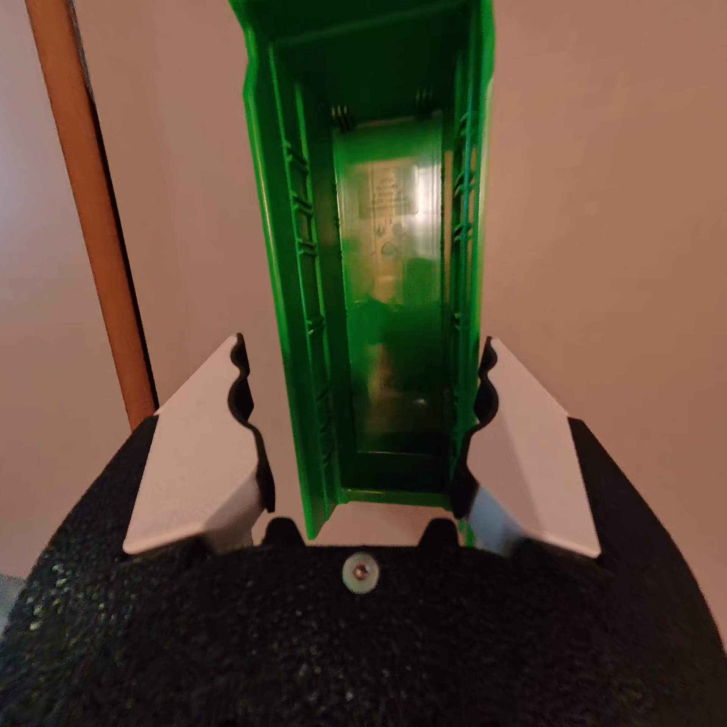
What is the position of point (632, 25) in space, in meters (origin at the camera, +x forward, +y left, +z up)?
(0.178, -0.157, 0.197)

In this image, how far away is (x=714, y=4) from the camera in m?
0.170

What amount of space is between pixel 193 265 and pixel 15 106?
0.537 ft

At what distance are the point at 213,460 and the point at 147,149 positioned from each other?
29.9cm

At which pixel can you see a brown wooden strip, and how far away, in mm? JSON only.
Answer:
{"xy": [90, 220], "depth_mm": 256}

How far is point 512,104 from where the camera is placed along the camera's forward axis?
0.651ft

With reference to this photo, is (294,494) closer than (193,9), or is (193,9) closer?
(193,9)

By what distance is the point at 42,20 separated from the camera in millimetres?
218

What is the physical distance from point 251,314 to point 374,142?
0.165 metres

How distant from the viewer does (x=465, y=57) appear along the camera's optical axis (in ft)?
0.478

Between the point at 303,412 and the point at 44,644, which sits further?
the point at 303,412

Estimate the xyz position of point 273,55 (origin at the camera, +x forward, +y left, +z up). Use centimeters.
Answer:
(14.7, 4.4, 14.8)

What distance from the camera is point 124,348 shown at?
29.0 centimetres

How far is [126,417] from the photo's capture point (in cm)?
30.2

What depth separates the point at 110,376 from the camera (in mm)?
291

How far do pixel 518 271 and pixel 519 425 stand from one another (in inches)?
7.09

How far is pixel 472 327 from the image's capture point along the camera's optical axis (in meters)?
0.144

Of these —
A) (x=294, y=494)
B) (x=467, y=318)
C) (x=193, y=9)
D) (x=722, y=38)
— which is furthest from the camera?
(x=294, y=494)
